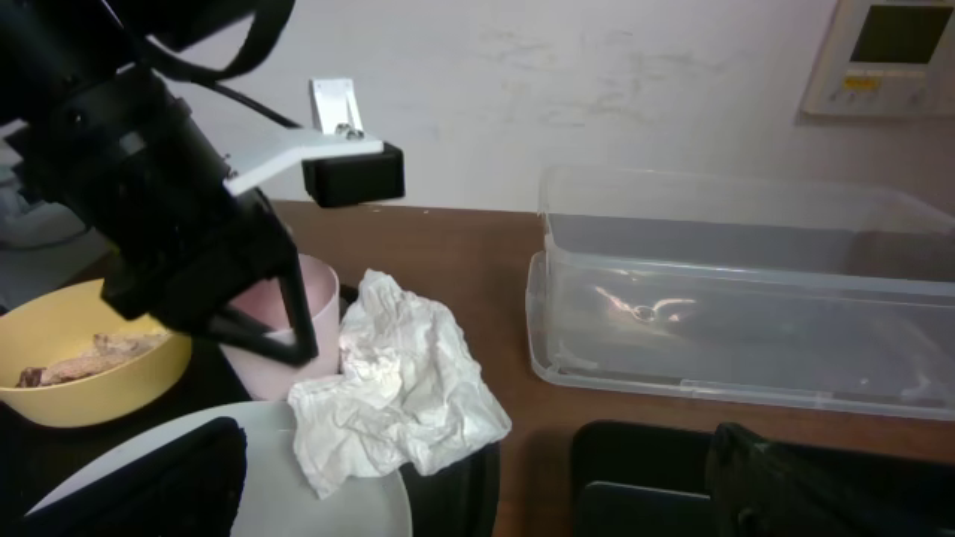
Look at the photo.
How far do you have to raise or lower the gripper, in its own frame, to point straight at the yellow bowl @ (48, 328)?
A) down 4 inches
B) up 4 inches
A)
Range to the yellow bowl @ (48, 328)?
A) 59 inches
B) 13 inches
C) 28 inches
B)
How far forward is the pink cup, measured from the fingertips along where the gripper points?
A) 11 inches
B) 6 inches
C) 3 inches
B)
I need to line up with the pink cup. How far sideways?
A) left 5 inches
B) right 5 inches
A)
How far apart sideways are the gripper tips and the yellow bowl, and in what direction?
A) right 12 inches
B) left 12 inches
B)
